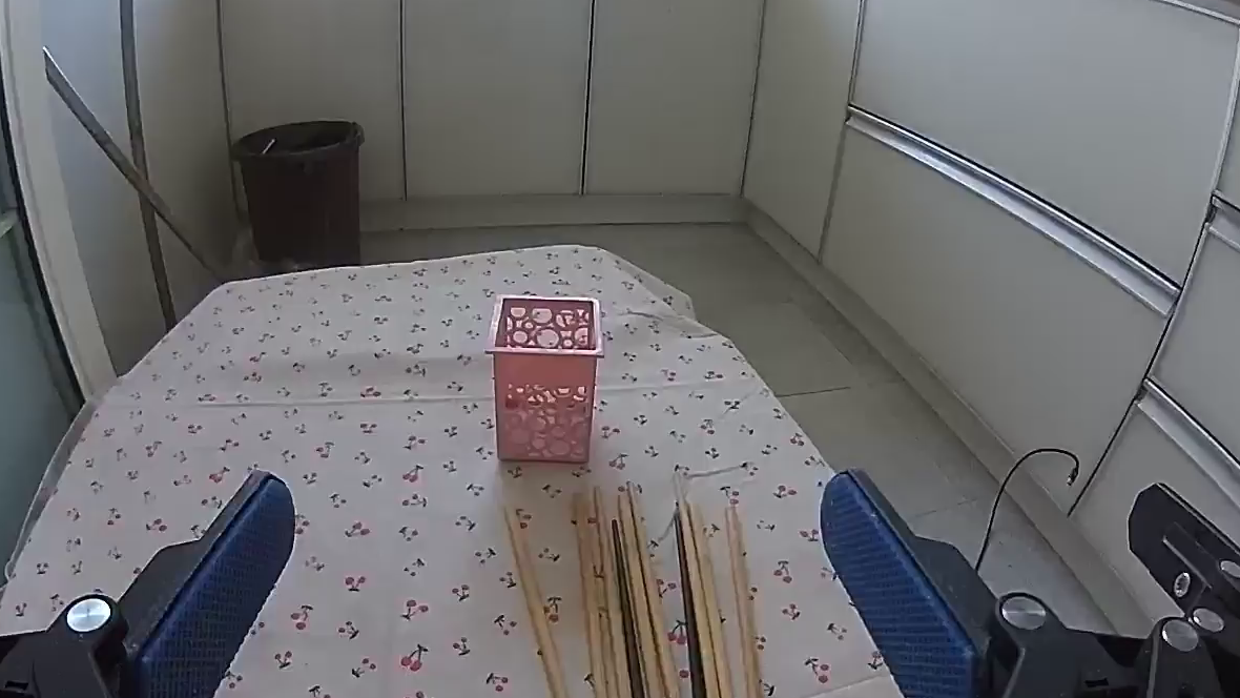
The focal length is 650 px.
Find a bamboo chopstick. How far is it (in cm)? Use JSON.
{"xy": [523, 563], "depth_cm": 38.3}
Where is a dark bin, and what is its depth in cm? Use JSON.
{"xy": [296, 169], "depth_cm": 105.2}
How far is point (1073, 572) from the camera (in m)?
0.607
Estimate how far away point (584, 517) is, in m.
0.420
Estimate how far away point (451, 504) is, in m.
0.427
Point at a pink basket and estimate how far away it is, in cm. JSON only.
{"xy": [536, 411], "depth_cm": 44.6}
